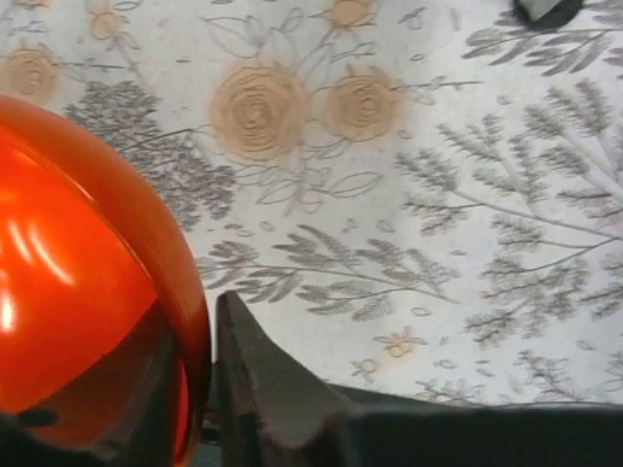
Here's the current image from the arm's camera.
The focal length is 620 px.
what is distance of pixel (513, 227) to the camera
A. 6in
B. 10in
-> B
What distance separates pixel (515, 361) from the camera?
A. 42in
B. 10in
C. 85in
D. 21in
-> B
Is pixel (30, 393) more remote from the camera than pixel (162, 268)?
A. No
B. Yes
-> B
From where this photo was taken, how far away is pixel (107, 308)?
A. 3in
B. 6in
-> B
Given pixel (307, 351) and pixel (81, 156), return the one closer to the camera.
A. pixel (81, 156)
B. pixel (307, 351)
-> A
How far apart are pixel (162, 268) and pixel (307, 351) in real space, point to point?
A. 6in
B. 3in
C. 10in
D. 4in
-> A
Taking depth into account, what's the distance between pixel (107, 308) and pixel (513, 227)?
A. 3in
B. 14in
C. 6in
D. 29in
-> C
